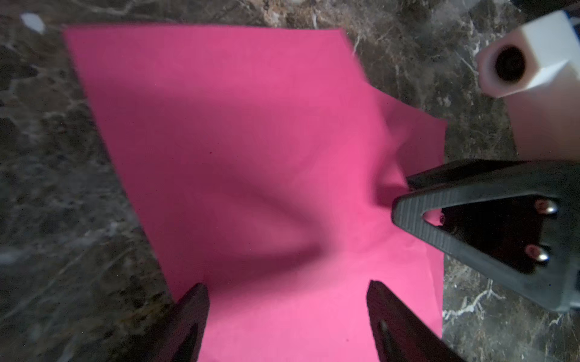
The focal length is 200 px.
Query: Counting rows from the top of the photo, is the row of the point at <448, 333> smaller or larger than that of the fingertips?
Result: larger
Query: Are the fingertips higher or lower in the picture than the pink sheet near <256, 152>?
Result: lower
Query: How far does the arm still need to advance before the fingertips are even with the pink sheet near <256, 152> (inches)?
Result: 1.6 inches
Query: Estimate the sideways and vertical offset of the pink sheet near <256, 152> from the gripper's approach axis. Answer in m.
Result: 0.015 meters to the left / 0.049 meters up
